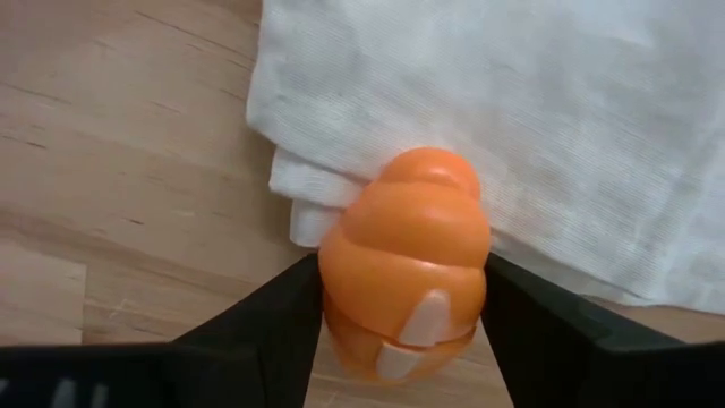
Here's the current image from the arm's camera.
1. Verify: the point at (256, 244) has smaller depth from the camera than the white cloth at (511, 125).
nope
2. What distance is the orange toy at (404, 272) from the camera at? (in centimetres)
Depth: 8.1 centimetres.
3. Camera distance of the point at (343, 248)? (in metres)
0.089 metres from the camera.
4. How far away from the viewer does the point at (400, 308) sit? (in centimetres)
8.1 centimetres.
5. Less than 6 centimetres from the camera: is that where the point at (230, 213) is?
nope
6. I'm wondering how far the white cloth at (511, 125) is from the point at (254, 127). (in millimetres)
Around 67 millimetres.
